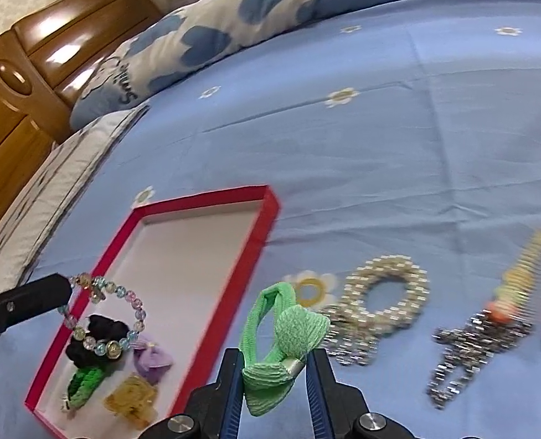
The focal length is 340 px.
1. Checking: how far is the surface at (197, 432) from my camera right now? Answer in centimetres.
Roughly 7.0 cm from the viewpoint.
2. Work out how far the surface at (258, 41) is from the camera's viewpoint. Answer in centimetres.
Close to 81.1 cm.
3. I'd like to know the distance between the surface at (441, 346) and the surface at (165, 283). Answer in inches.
Roughly 10.4 in.
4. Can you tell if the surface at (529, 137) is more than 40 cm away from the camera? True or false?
false
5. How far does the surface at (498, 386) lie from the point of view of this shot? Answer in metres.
The camera is 0.143 m from the surface at (498, 386).
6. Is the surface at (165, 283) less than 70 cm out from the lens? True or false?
true
